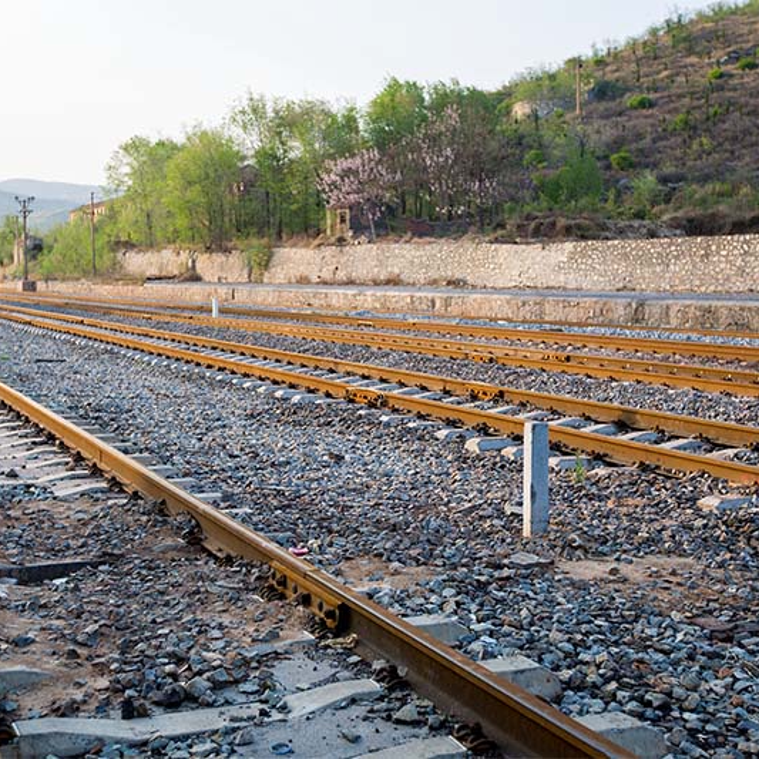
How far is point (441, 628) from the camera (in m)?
4.883
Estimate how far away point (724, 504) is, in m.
7.539
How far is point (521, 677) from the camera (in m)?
4.309
